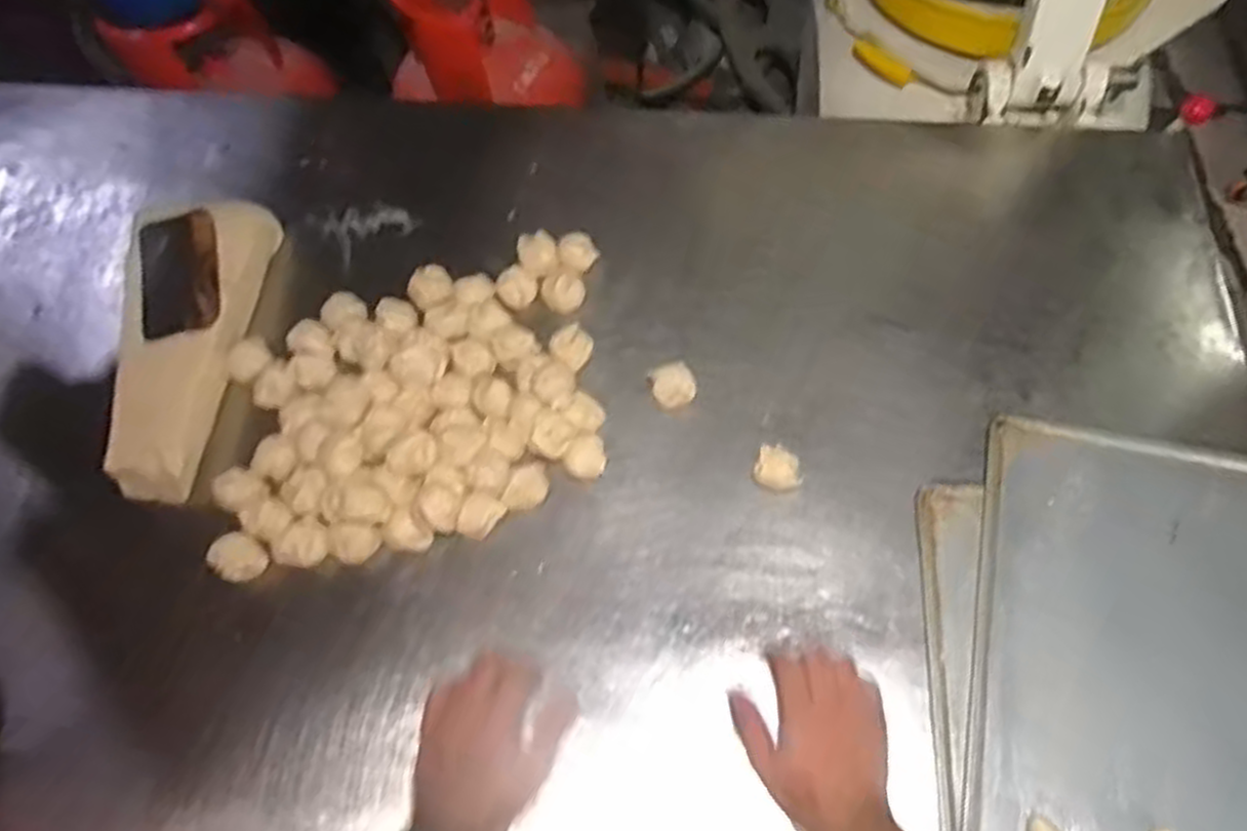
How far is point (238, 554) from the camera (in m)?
0.71
